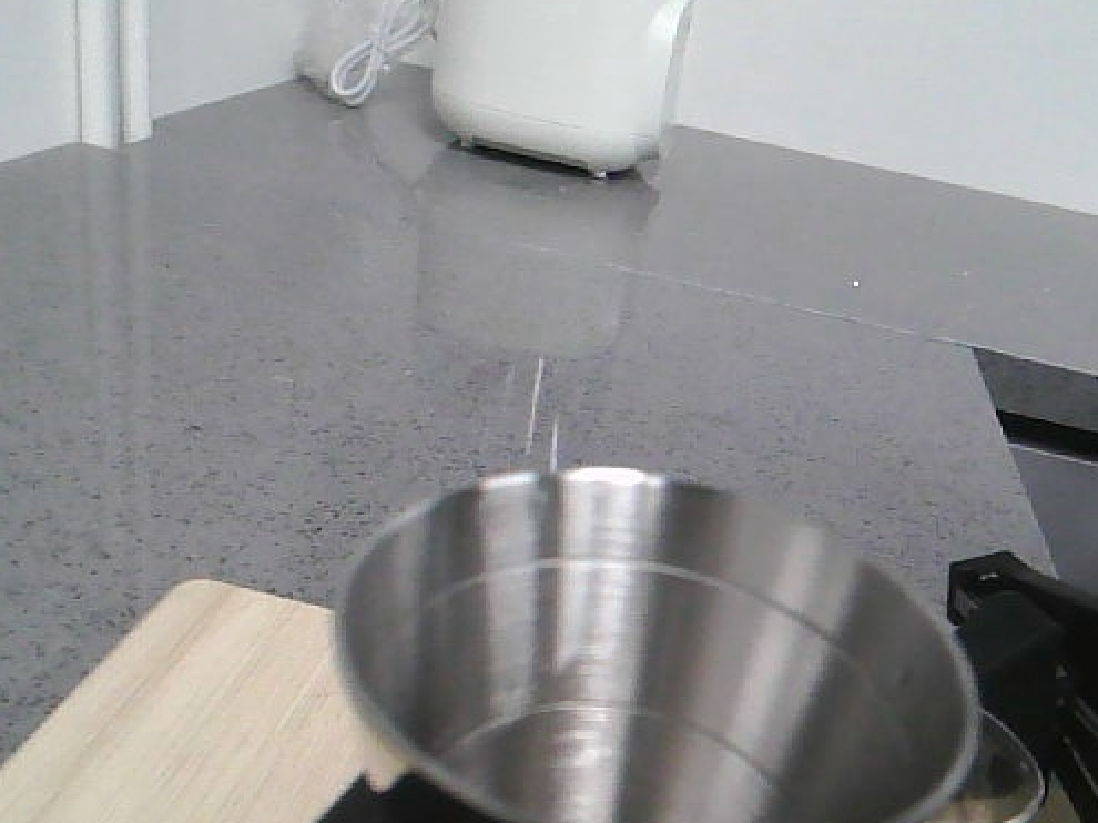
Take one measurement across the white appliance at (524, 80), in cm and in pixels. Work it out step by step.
Actual size ≈ 20.1 cm
Edge pixels: (433, 80), (677, 80)
Size in the image = 677 − 433 = 244 px
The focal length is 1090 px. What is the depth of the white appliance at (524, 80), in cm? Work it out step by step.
Distance = focal length × actual size / size in the image = 1090 × 20.1 / 244 = 89.8 cm
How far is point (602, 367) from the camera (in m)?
0.579
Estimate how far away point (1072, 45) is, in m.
1.122
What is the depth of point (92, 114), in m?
0.748
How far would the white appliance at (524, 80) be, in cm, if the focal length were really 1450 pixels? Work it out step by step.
Distance = focal length × actual size / size in the image = 1450 × 20.1 / 244 = 119.4 cm
